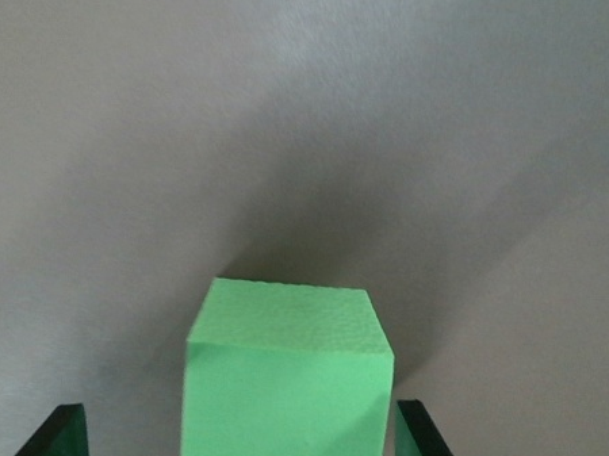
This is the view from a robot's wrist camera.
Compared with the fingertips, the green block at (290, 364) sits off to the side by 0.6 inches to the right.
